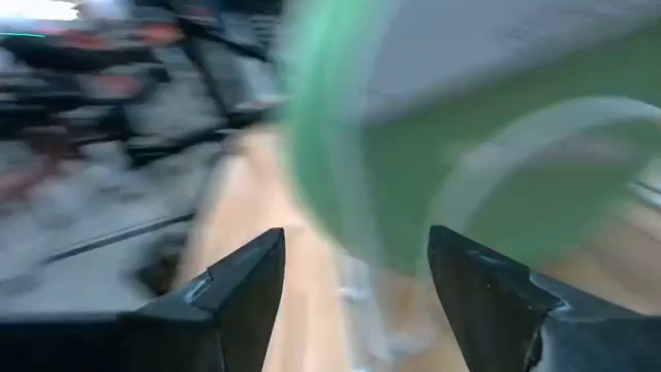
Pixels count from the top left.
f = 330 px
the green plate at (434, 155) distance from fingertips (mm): 59
